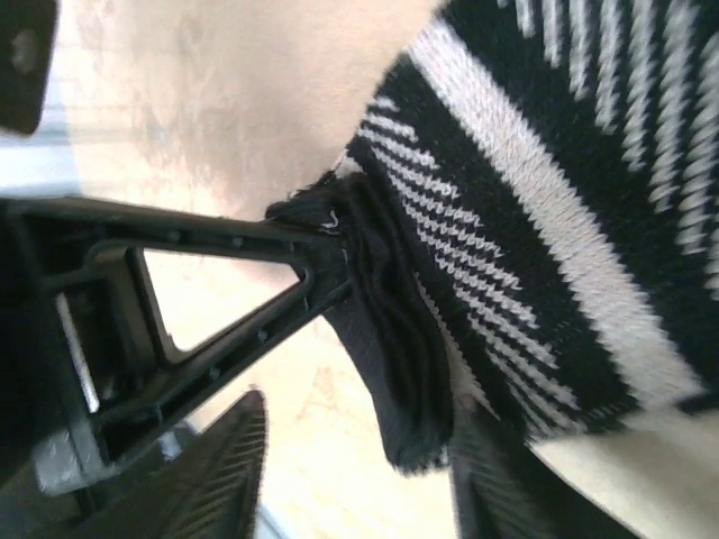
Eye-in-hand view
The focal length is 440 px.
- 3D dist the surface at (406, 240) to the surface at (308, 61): 6.9 centimeters
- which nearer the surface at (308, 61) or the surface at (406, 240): The surface at (406, 240)
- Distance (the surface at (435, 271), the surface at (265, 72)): 10.2 centimeters
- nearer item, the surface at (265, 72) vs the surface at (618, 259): The surface at (618, 259)
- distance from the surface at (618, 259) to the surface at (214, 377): 9.7 centimeters
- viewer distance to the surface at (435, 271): 10.8 centimeters
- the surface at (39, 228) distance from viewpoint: 9.5 centimeters
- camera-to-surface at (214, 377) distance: 11.5 centimeters
